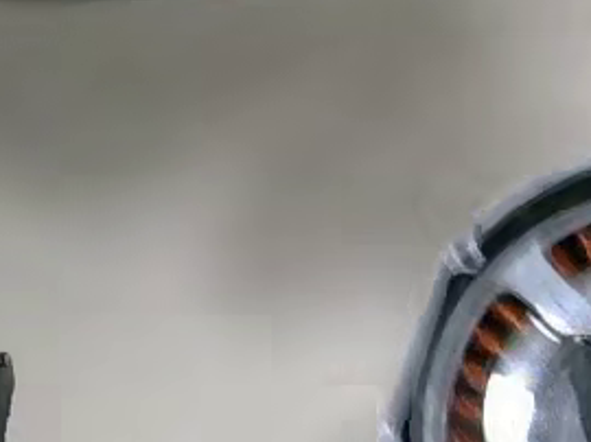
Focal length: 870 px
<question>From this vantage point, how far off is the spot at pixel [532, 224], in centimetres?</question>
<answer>13.3 cm</answer>
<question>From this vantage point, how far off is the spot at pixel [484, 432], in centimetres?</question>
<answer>12.7 cm</answer>
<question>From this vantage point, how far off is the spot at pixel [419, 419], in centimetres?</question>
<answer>12.9 cm</answer>
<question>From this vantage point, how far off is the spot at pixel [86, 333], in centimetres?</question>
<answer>17.2 cm</answer>
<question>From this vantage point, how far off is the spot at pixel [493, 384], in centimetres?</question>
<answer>12.9 cm</answer>
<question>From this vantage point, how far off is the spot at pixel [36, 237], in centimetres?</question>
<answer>17.7 cm</answer>
